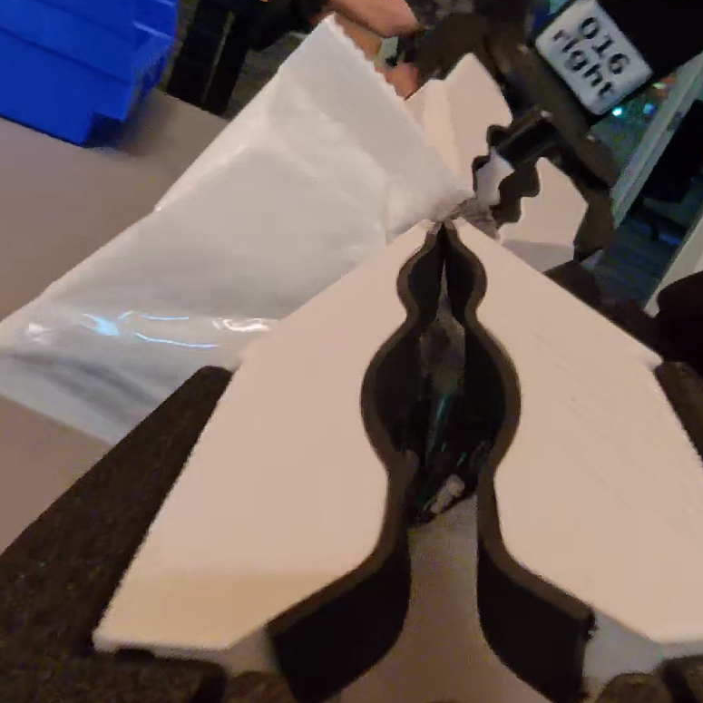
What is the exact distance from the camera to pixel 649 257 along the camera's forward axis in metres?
4.575

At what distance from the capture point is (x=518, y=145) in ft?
0.798

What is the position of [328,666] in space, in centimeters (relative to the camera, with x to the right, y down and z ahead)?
(-0.1, 3.0, 7.4)

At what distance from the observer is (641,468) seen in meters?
0.078

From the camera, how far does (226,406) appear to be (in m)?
0.092

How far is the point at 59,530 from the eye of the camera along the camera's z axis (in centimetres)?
8.0

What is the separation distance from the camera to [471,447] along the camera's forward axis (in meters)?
0.154

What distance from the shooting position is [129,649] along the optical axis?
69mm

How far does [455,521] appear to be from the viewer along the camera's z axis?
30.1 cm

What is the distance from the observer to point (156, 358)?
14.4 centimetres

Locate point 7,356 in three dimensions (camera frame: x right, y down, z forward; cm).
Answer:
(-6.2, 0.0, 14.7)
